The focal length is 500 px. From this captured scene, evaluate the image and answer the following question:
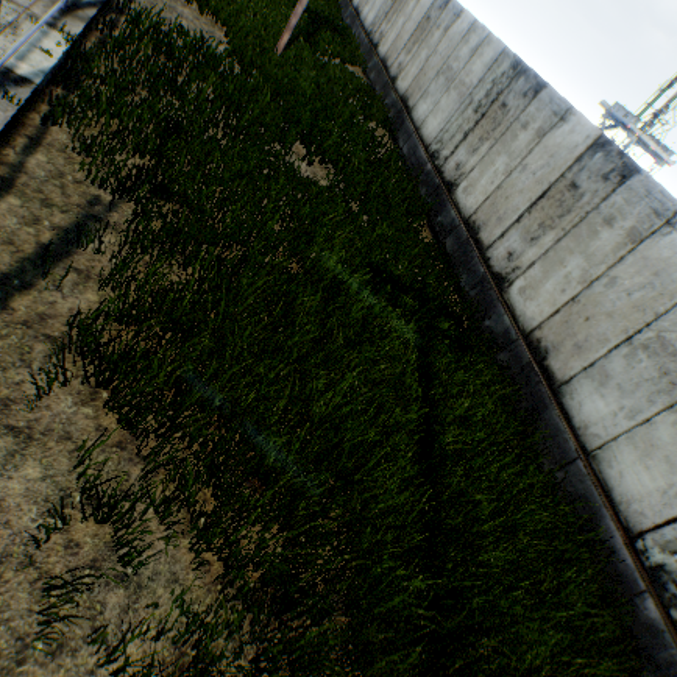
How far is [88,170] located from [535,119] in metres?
8.89

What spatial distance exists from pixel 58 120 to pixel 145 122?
4.21 ft

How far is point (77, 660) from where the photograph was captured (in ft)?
9.95

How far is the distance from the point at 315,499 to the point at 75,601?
1996 mm

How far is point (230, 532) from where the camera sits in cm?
400

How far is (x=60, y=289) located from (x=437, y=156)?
11028mm

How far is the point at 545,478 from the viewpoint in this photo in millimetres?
7072

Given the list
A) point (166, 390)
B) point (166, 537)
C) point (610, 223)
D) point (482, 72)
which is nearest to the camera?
point (166, 537)

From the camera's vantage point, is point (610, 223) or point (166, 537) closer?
point (166, 537)

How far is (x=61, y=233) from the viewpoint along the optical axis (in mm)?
5321

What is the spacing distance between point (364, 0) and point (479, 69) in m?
13.6

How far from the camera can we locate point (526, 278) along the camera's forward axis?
30.8 feet

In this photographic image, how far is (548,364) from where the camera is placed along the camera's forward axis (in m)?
8.32

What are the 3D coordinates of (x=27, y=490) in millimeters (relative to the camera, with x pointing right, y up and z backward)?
(-2258, -1103, -3495)

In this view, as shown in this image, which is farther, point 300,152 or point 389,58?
point 389,58

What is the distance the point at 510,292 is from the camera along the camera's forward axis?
31.4 feet

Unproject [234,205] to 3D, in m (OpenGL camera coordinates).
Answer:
(-1.53, 1.94, -7.31)

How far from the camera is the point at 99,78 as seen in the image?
25.3 feet

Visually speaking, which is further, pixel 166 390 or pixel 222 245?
pixel 222 245

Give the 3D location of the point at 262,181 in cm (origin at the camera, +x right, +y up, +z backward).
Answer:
(-124, 253, -815)

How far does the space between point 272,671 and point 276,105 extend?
404 inches

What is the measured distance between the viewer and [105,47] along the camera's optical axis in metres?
8.26

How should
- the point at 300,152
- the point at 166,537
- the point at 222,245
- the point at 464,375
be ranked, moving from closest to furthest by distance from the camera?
the point at 166,537 → the point at 222,245 → the point at 464,375 → the point at 300,152
